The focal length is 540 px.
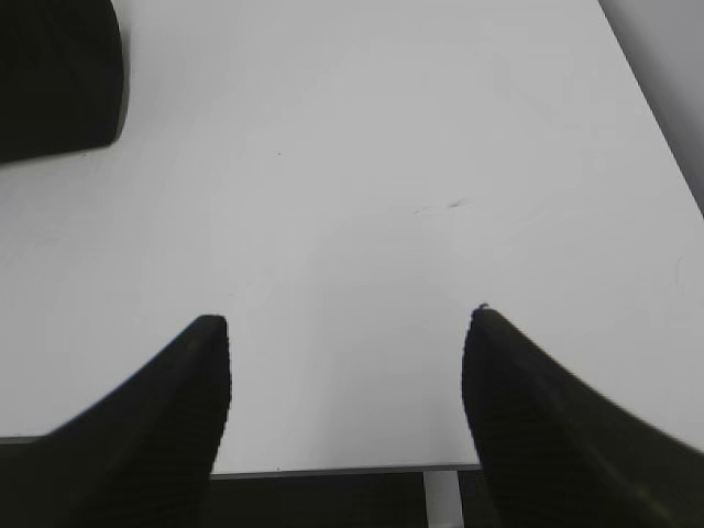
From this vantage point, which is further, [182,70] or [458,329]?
[182,70]

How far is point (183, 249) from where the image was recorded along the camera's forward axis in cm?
38.4

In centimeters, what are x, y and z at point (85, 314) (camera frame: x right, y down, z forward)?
(-17.8, 4.6, 35.9)

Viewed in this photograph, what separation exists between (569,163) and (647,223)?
72 millimetres

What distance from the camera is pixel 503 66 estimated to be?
1.574 ft

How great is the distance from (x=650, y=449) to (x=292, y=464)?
10.55 inches

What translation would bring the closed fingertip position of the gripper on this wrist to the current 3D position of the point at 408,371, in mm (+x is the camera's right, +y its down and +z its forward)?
(35, 54, 214)

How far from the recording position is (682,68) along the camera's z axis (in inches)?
18.78

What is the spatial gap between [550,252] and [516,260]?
0.083 feet

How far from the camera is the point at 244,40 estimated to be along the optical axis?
0.50m

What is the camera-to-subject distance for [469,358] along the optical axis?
0.12 m

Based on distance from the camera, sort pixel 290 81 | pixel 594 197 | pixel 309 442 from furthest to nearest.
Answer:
1. pixel 290 81
2. pixel 594 197
3. pixel 309 442

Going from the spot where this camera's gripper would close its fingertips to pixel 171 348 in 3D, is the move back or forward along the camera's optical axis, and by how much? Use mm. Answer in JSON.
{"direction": "back", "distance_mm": 21}

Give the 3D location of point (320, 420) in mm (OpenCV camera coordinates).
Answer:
(-20, 105, 320)

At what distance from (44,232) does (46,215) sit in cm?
1.5

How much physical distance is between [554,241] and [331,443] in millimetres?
207

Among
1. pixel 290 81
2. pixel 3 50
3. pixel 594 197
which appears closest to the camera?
pixel 3 50

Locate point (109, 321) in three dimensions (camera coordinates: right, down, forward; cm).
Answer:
(-16.0, 5.1, 35.6)

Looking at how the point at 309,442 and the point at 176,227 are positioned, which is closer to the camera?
the point at 309,442

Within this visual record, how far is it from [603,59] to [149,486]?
51.6 cm

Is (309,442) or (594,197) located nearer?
(309,442)

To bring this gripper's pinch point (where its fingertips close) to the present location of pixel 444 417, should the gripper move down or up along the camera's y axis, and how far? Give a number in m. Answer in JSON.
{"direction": "down", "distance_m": 0.077}

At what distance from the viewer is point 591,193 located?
0.41 meters

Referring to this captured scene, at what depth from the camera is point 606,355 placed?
1.114 ft

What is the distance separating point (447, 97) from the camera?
0.46m

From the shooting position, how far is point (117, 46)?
0.46 meters

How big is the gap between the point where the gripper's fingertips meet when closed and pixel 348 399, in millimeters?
217
